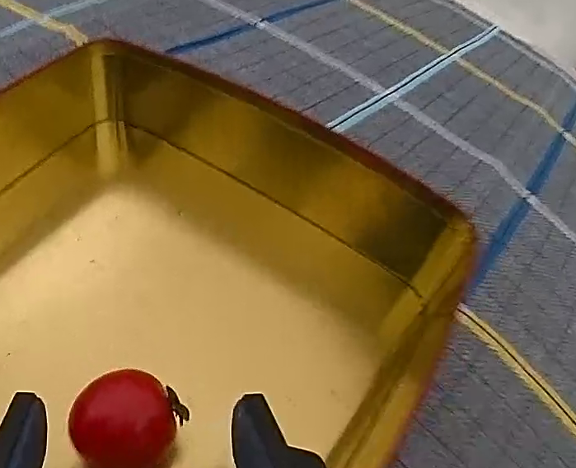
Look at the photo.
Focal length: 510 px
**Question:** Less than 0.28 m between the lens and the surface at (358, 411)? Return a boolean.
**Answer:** true

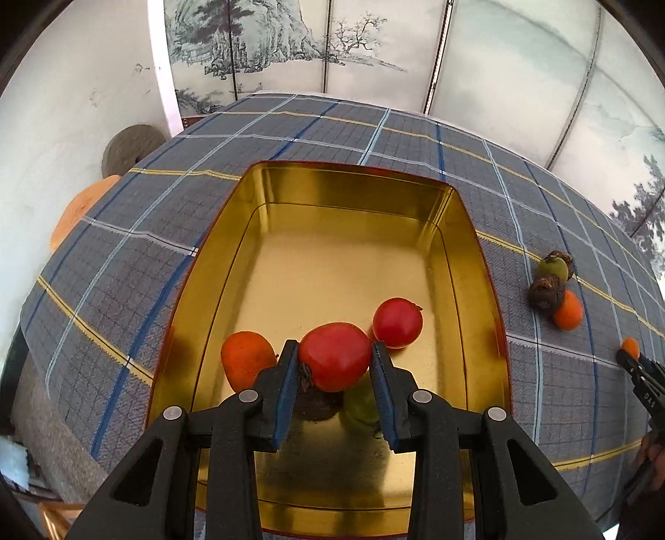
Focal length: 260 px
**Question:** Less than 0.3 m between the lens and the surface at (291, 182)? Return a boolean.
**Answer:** true

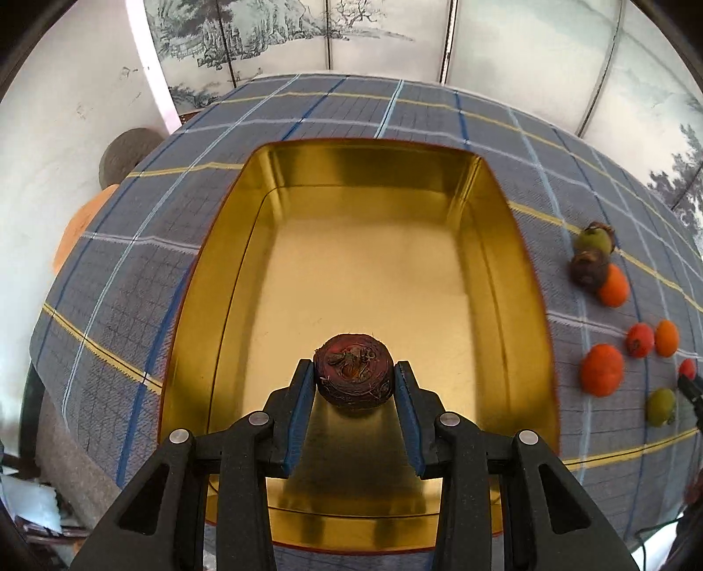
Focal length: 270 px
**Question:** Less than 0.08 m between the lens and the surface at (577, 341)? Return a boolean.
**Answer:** false

